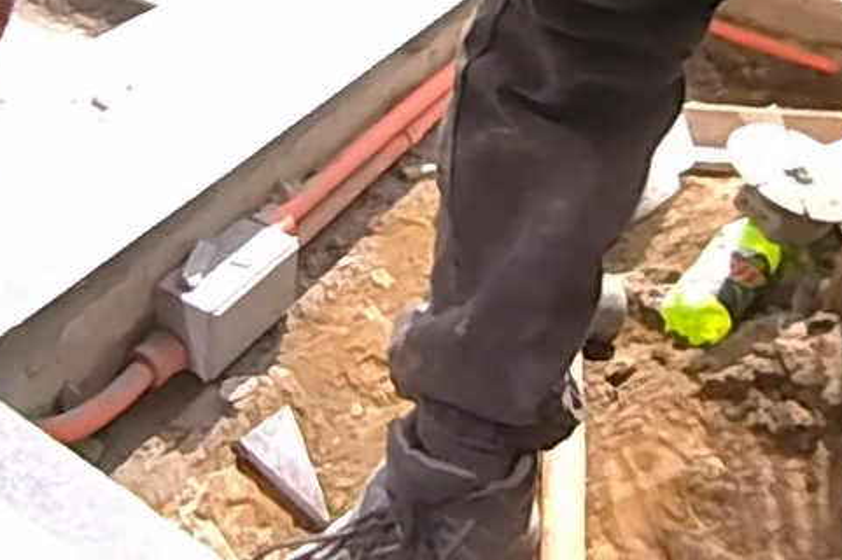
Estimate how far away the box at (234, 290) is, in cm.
87.0
